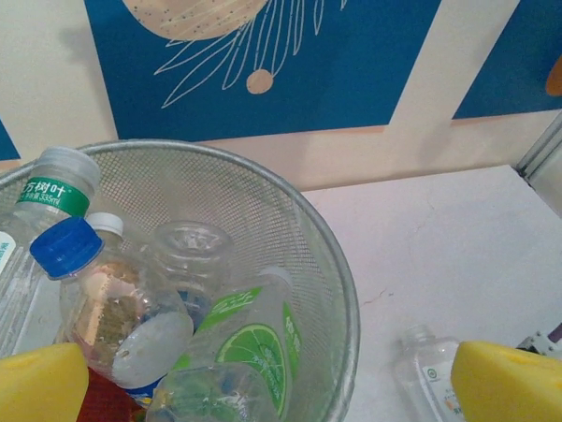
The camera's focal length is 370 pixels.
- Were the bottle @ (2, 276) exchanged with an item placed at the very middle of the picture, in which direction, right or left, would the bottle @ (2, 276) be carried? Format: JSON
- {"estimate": "right"}
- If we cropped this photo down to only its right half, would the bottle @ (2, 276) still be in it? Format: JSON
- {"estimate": "no"}
